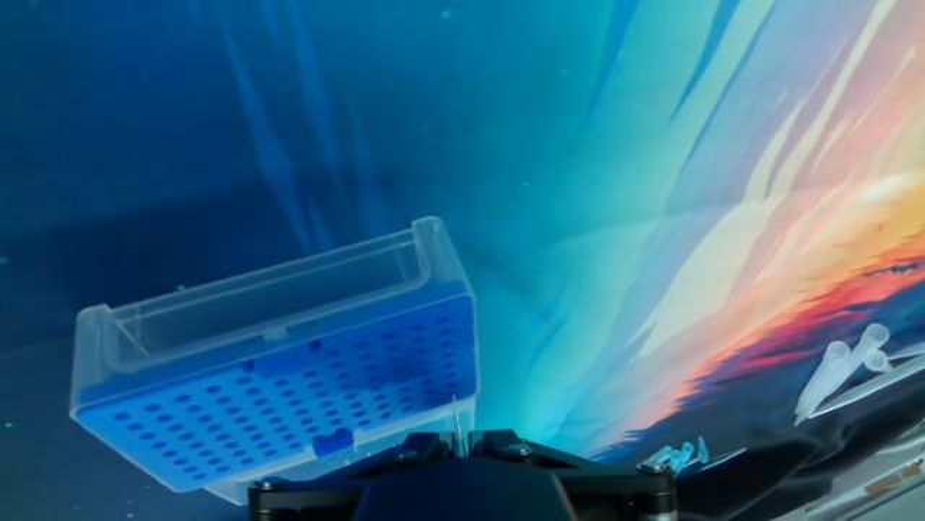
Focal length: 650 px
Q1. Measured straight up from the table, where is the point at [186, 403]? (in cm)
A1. 3.7

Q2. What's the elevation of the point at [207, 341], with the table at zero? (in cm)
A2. 2.6

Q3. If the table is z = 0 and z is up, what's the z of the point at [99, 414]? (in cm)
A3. 3.7

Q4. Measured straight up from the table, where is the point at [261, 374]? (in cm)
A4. 3.7

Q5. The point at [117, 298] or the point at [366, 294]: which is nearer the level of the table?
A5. point at [117, 298]

